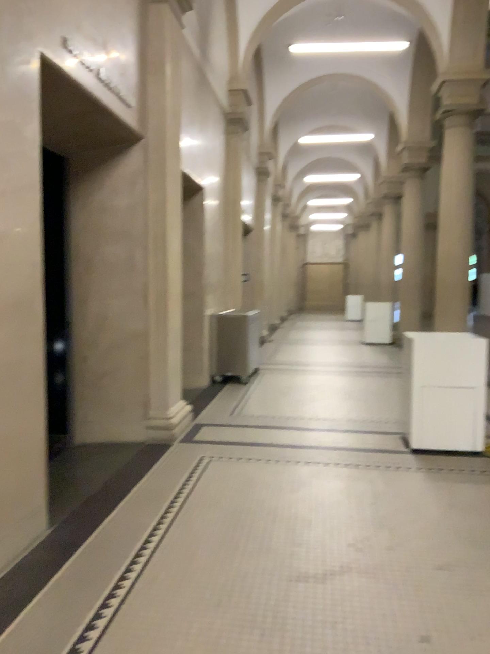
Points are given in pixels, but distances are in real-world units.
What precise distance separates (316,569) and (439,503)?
1.29m

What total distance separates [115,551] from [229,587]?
73 cm

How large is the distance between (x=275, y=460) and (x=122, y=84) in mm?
3260

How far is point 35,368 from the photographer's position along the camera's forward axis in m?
3.06

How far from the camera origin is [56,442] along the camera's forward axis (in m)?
4.80

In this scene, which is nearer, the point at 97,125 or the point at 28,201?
the point at 28,201

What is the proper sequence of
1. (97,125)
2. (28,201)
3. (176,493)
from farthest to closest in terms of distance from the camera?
1. (97,125)
2. (176,493)
3. (28,201)

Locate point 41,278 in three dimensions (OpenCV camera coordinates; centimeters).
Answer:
(-117, -27, 312)

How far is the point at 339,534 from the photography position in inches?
127

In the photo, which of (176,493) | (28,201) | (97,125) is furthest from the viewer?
(97,125)

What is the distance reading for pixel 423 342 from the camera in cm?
450

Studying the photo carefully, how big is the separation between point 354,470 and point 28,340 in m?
2.69

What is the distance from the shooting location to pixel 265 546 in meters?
3.06

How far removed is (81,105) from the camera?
3.82 m

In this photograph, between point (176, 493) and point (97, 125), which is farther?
point (97, 125)

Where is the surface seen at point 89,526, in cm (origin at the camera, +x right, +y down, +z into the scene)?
(-95, 121, 332)

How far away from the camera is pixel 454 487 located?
398 centimetres

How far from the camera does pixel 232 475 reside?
4.20 metres

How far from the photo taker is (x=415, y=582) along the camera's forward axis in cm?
270

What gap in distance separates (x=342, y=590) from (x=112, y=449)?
2779mm

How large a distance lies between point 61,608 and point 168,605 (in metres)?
0.48

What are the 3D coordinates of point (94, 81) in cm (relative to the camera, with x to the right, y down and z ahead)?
(-104, -166, 376)
